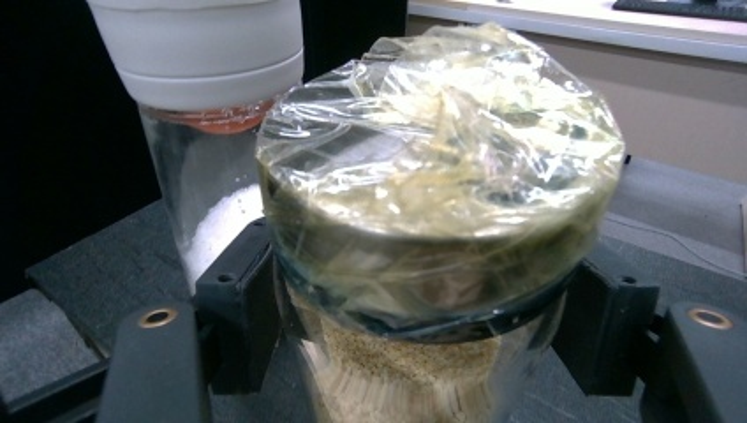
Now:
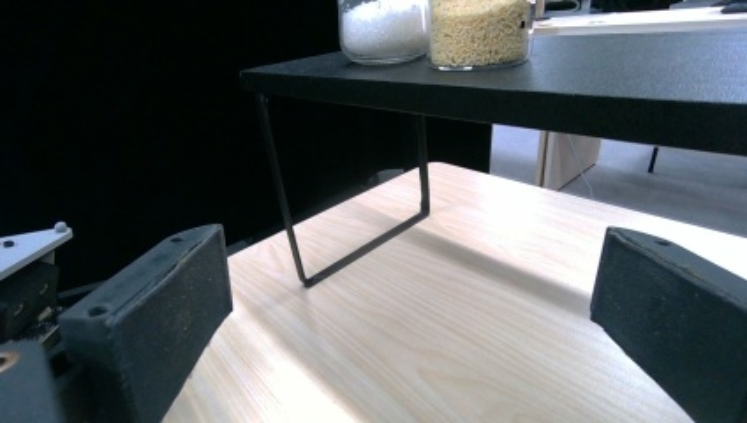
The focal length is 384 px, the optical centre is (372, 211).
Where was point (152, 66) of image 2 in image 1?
out of view
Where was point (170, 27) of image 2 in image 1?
out of view
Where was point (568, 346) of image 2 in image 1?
out of view
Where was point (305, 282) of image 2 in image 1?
out of view
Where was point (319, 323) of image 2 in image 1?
out of view
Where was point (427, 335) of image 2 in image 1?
out of view
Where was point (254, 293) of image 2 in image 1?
out of view
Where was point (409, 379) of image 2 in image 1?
out of view
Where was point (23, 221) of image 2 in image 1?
out of view
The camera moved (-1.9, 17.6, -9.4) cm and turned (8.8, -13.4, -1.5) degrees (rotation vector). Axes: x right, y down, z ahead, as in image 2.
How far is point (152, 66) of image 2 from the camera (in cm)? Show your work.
In image 1: out of view, so can't triangulate
Estimated depth ~ 81.0 cm
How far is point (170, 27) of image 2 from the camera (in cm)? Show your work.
In image 1: out of view, so can't triangulate
Estimated depth ~ 80.2 cm
